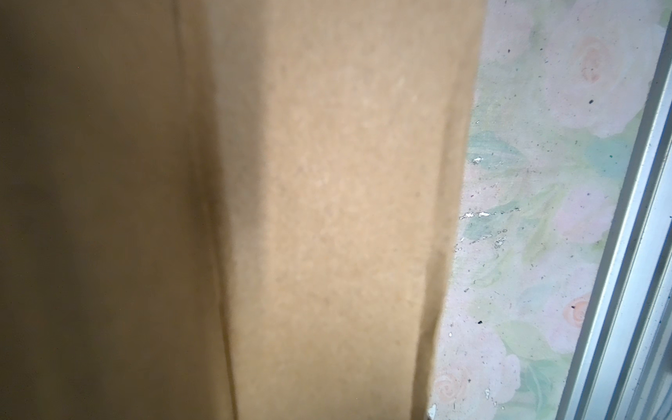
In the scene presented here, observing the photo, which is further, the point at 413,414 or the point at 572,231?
the point at 572,231

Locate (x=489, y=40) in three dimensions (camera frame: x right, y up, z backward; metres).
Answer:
(0.110, 0.112, -0.209)

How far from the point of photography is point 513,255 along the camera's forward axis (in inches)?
8.92

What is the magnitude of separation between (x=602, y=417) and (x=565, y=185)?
222 mm

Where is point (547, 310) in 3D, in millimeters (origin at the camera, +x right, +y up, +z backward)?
(188, -85, -233)

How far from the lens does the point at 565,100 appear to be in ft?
0.706

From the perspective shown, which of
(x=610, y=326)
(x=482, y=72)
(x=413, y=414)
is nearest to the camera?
(x=413, y=414)

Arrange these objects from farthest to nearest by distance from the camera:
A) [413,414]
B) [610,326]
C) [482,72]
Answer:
[610,326] > [482,72] > [413,414]

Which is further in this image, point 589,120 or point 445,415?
point 445,415

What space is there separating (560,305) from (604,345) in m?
0.060

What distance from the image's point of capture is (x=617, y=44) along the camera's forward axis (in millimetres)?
212

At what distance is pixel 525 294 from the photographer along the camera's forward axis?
231 mm

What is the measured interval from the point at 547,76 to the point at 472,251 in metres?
0.133

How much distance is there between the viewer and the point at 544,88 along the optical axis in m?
0.214

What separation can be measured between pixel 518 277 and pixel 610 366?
12.8 cm

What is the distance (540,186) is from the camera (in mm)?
221

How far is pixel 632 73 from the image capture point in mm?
215

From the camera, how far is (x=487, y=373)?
23.8cm

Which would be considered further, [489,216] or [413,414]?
[489,216]

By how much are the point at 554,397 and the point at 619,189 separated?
0.605 ft

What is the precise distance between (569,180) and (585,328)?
0.418 ft

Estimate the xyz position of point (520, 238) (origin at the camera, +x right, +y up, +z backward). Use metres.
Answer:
(0.154, -0.024, -0.225)

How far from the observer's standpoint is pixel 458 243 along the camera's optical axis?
0.735 ft
